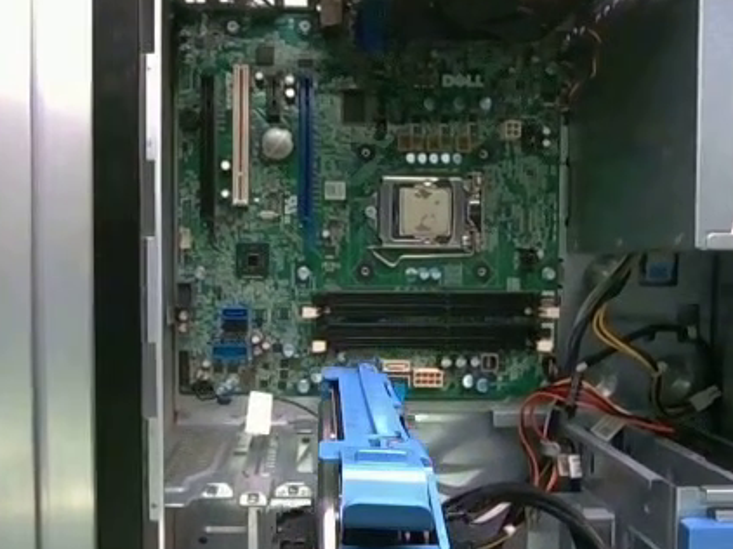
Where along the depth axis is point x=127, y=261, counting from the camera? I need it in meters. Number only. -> 0.274
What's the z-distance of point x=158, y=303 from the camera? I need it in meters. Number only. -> 0.282
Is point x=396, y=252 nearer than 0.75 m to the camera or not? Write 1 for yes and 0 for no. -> 1
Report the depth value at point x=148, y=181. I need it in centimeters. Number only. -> 27.8
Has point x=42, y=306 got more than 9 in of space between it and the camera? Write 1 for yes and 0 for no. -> 1
